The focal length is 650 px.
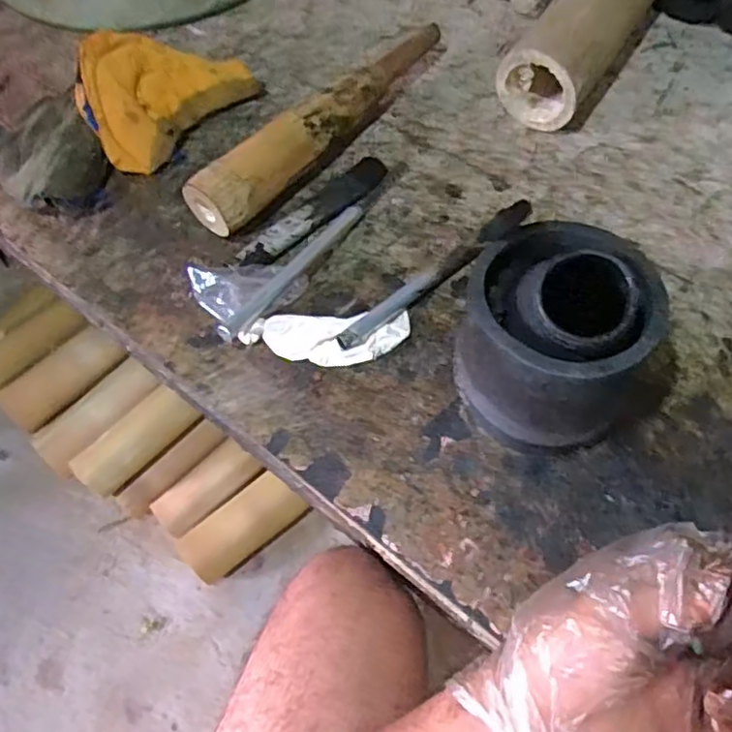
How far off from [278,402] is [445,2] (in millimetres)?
471

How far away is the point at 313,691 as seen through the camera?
14.81 inches

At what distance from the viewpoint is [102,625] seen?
0.90 metres

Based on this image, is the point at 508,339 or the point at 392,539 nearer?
the point at 508,339

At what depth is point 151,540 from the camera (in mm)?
933

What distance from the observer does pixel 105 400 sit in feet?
3.02

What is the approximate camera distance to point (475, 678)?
317 millimetres

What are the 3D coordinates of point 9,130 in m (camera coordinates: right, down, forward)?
(-0.322, -0.212, 0.581)

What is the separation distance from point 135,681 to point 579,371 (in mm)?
808

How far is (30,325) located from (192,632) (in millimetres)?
554

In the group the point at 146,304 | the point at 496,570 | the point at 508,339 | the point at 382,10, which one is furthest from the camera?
the point at 382,10

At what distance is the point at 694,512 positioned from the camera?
1.283 ft

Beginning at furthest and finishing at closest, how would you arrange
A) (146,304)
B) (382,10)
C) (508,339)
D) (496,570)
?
(382,10), (146,304), (496,570), (508,339)

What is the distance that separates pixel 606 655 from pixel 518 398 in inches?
5.41

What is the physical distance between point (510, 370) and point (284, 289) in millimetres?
190

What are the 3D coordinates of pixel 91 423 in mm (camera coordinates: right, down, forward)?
(-390, 82, 916)

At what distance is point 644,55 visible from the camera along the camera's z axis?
1.948 ft

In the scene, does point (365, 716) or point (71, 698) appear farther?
point (71, 698)

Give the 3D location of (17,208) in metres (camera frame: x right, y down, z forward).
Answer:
(-0.291, -0.131, 0.539)

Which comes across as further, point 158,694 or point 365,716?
point 158,694

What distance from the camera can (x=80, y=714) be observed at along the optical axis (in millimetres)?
854

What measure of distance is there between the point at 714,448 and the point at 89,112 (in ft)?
1.74

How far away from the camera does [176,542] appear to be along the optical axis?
2.978 ft
